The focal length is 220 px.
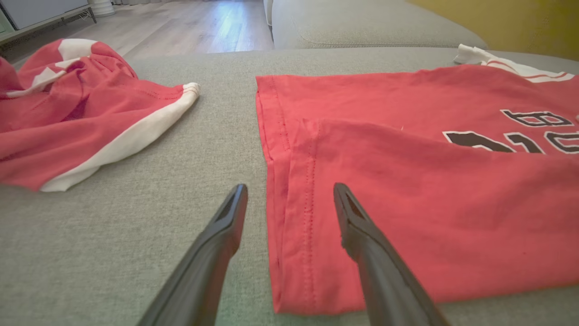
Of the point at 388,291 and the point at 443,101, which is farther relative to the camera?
the point at 443,101

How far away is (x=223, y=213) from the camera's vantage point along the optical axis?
84mm

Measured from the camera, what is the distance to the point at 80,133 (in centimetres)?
14.4

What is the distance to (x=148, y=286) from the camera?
0.111 m

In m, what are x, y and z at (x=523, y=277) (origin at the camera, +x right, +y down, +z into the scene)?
(0.127, 0.056, 0.112)

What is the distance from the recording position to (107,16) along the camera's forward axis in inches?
90.14

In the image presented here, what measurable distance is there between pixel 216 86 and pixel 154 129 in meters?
0.099

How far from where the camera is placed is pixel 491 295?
0.367 feet

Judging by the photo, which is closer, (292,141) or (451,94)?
(292,141)

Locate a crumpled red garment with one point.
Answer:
[77, 117]

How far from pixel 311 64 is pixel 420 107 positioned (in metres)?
0.151

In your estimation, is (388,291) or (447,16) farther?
(447,16)

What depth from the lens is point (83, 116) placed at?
0.600 ft

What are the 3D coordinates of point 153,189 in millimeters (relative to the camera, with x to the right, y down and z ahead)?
(-92, 11, 146)

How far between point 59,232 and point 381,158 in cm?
21.0

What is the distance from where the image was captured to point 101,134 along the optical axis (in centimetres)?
14.7

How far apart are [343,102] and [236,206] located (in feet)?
0.534

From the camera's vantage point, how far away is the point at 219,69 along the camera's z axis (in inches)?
11.01
